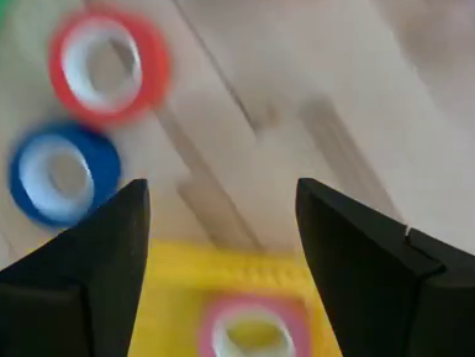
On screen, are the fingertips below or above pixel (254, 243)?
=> above
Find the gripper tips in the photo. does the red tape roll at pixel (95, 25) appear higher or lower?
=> higher
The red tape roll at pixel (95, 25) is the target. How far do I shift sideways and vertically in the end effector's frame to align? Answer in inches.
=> left: 2.5 in; up: 1.4 in
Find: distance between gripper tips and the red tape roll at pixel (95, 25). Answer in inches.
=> roughly 5.6 in
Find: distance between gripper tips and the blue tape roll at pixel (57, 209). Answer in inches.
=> roughly 5.9 in
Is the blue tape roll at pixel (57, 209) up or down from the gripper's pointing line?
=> down
